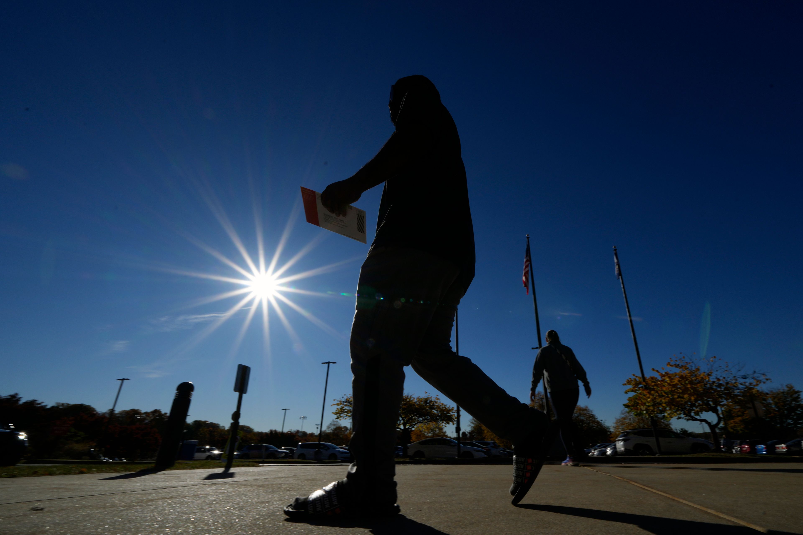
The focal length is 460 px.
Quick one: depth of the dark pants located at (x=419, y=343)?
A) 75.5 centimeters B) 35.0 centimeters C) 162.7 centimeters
C) 162.7 centimeters
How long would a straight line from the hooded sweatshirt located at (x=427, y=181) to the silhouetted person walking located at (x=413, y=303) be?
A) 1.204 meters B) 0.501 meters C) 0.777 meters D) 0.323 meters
B) 0.501 meters
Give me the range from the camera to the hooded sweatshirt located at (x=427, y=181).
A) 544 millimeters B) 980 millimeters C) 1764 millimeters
C) 1764 millimeters
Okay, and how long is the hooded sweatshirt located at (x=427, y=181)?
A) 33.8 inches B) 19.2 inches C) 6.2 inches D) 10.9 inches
A) 33.8 inches
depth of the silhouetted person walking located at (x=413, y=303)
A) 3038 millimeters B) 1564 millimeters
B) 1564 millimeters
